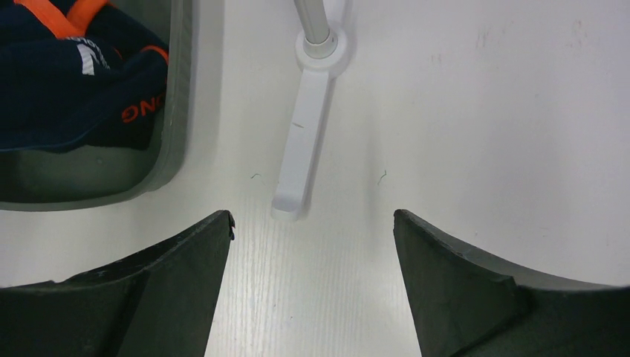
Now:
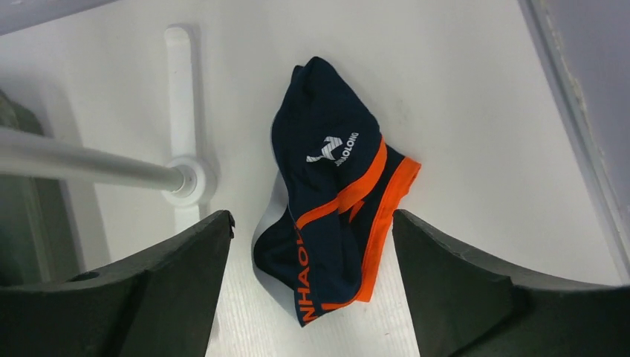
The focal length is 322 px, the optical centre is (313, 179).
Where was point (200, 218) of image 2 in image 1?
[328, 86]
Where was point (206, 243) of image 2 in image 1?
on the gripper
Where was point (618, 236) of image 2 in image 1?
out of view
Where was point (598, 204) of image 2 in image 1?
out of view
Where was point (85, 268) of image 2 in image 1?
[195, 110]
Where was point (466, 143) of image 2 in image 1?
out of view
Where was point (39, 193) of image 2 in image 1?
[183, 14]
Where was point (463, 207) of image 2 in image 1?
[628, 154]
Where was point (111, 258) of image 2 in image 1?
[223, 107]
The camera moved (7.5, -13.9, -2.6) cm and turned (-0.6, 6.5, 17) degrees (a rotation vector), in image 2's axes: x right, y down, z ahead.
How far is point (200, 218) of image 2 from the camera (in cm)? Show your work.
Match in image 1: (328, 86)
Lens distortion: small
Without the rotation = (328, 86) rotated by (0.6, -6.5, -17) degrees = (263, 87)
Shift in y = 87 − 218 = -131 px
Pixels from centre = 87 − 179 = -92 px
Depth = (focal length × move down − pixels from centre × move ahead) ÷ shift = (322 × (-13.9) − (-92) × (-2.6)) ÷ (-131) = (-4475.8 − 239.2) ÷ (-131) = -4715 ÷ (-131) = 36.0 cm
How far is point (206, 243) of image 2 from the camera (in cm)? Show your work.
Match in image 1: it moves with the camera, so can't triangulate
Depth ≈ 11.5 cm
